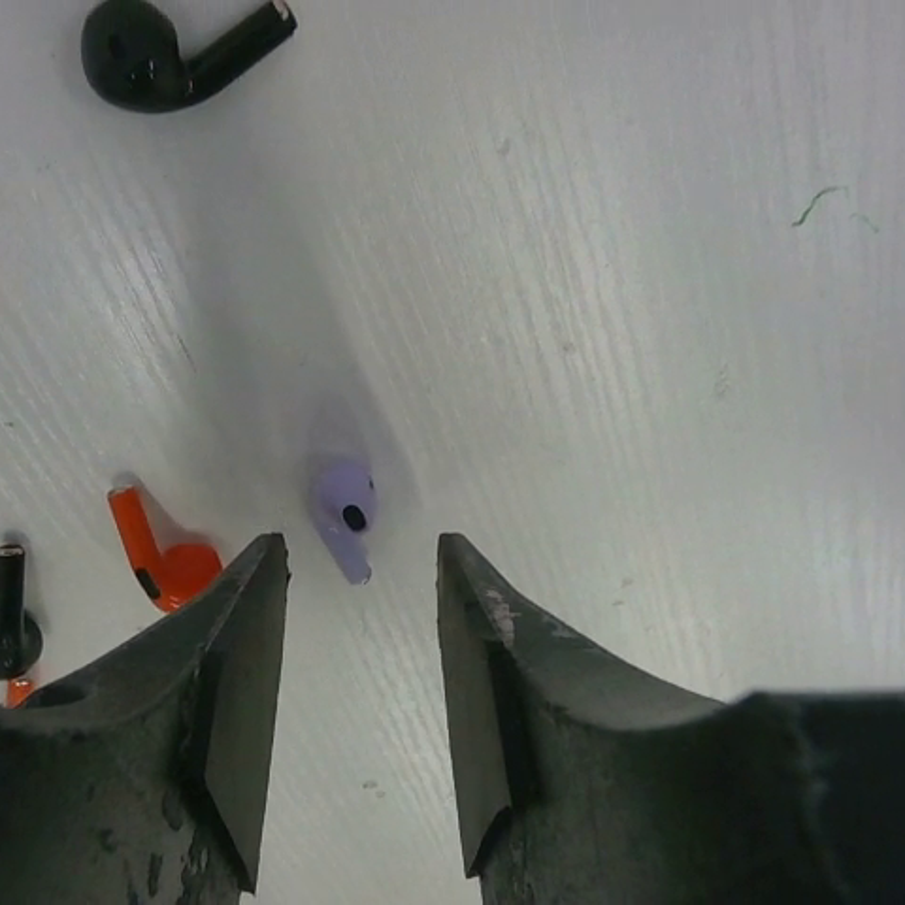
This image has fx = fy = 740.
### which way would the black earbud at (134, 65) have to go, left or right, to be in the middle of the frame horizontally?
right

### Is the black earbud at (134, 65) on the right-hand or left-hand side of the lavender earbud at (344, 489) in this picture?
left

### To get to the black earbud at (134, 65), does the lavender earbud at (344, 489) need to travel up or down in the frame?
up

